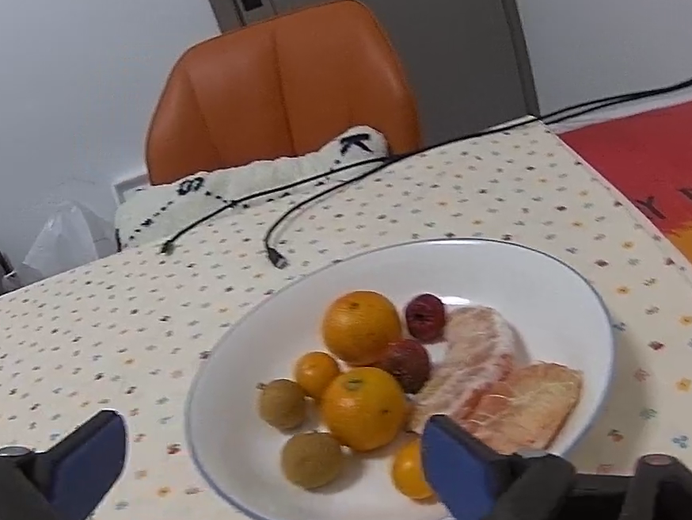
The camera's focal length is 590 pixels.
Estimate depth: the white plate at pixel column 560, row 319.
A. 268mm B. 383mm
A. 268mm
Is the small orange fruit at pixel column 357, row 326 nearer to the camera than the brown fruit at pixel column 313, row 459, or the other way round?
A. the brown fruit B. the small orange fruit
A. the brown fruit
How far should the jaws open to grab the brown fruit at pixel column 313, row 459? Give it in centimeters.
2.8cm
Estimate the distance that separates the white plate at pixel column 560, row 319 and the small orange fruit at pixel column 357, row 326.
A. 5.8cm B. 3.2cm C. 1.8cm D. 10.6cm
D. 10.6cm
